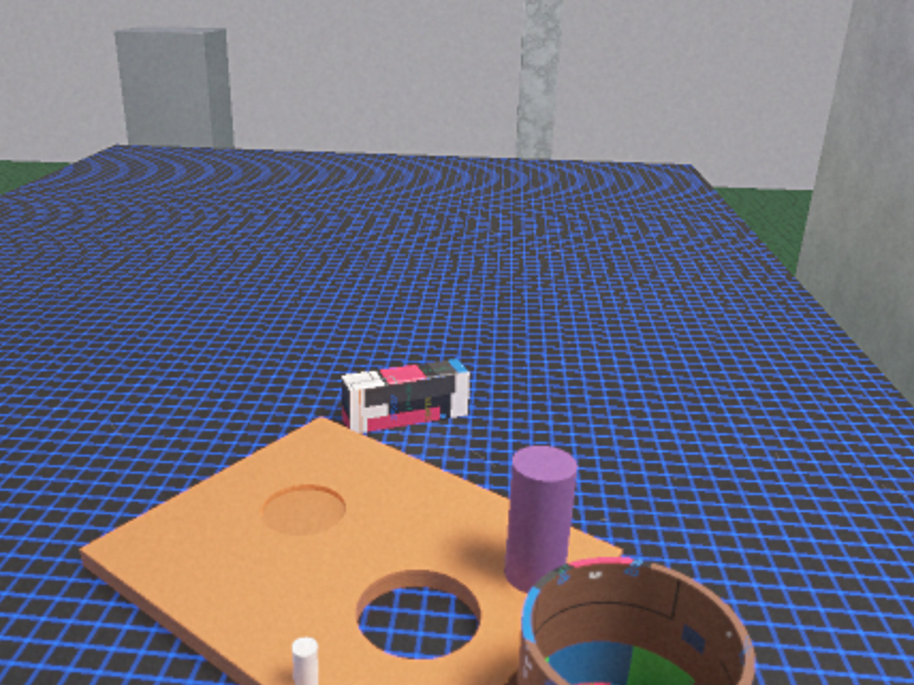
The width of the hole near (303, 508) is 4.3 cm.
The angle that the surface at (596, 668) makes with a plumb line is 3°.
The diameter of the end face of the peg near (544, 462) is 2.7 cm.
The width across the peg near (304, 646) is 0.9 cm.
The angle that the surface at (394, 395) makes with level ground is 89°.
